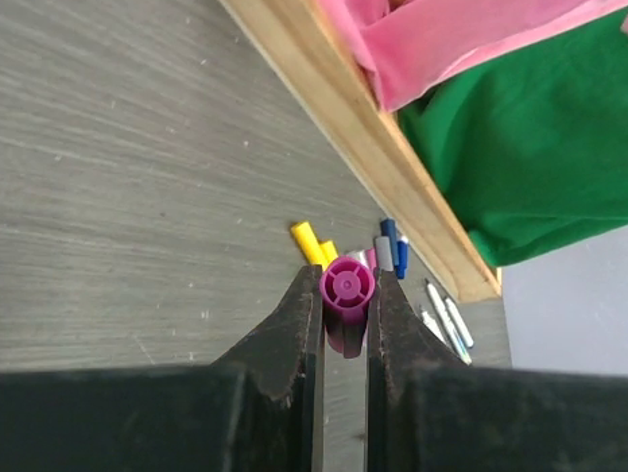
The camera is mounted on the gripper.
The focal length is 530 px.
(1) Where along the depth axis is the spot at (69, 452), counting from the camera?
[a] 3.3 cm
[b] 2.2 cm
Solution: [a] 3.3 cm
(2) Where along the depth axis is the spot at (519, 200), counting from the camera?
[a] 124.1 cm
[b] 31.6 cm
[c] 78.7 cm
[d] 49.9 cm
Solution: [d] 49.9 cm
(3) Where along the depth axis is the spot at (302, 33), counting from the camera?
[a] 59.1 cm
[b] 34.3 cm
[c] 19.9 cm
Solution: [b] 34.3 cm
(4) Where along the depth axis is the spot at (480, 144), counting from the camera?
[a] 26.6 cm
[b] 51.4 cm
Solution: [b] 51.4 cm
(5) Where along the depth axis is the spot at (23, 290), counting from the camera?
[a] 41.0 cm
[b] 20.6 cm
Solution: [b] 20.6 cm
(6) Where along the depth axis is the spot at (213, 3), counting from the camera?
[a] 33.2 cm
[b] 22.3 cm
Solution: [a] 33.2 cm
